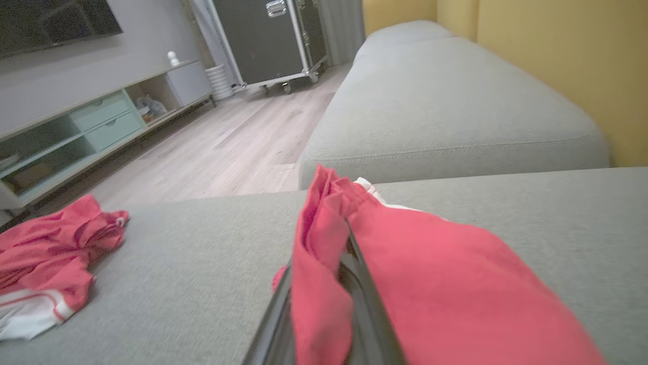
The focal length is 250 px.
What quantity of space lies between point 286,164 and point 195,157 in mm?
779

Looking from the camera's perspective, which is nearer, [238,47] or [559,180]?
[559,180]

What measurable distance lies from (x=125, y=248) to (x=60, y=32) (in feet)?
7.932

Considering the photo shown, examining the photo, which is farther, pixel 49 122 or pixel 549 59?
pixel 49 122

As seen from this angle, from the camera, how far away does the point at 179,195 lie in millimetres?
1264

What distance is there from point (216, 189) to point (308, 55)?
171.4 centimetres

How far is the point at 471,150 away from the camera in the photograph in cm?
43.9

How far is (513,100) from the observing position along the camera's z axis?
487mm

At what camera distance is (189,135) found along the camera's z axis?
2109 millimetres

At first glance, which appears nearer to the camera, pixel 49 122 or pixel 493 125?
pixel 493 125

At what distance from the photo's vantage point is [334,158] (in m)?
0.514

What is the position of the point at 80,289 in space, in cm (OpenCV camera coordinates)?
(-25.7, 9.1, 25.2)

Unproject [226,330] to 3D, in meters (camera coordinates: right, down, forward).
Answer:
(-0.077, 0.100, 0.194)

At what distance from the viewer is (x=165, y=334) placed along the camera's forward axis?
20.4cm

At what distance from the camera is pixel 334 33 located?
9.667 feet

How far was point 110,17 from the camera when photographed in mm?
1937

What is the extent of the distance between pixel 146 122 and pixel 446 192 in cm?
257.8

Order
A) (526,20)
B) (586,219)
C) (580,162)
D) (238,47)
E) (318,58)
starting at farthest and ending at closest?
(318,58) > (238,47) > (526,20) > (580,162) > (586,219)

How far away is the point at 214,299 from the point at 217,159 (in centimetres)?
147.6

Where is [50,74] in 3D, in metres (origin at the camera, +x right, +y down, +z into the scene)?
(-1.947, -0.917, 1.654)

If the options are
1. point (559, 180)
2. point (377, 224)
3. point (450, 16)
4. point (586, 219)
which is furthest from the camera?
point (450, 16)

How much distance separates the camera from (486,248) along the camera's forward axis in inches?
5.62

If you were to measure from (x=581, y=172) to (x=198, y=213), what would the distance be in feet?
1.604
